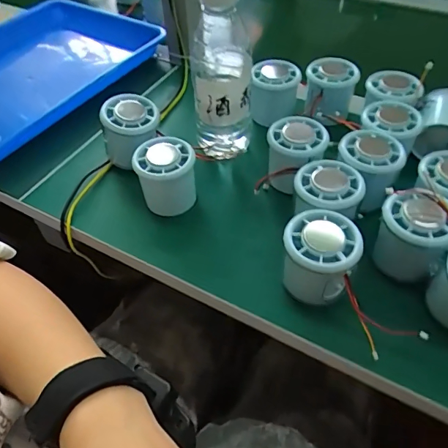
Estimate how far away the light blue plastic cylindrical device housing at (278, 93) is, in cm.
47.7
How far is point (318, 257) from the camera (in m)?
0.298
